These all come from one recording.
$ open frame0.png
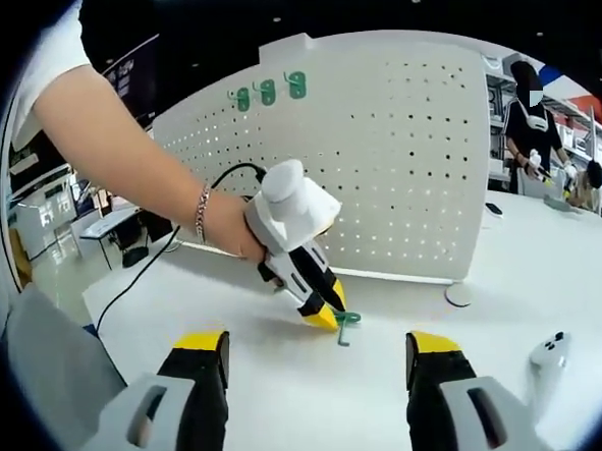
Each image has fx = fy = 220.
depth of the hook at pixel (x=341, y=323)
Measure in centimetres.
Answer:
25.8
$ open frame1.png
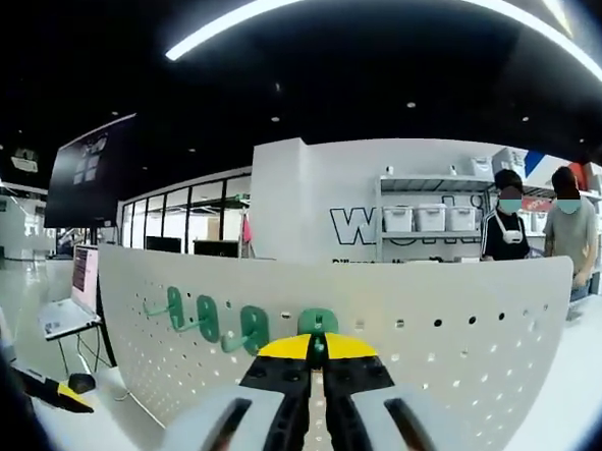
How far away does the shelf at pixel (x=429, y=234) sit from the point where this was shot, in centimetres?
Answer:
177.0
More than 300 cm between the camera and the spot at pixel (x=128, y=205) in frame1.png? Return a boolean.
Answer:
true
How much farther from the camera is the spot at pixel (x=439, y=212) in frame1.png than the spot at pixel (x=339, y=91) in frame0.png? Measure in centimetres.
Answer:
146.5
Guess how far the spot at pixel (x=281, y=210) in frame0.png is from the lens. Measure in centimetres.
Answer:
18.0
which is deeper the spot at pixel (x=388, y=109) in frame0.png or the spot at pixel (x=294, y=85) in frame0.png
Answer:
spot at pixel (x=294, y=85) in frame0.png
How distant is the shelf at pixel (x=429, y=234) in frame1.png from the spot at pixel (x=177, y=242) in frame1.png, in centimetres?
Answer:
323.3
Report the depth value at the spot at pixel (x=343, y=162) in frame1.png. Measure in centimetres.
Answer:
269.7
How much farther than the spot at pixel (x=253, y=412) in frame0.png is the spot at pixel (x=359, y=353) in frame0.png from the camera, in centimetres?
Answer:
6.1
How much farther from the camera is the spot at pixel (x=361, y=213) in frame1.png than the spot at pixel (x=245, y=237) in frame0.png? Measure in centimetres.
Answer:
233.6
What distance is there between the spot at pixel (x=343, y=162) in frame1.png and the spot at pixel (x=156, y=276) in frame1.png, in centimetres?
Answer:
274.5
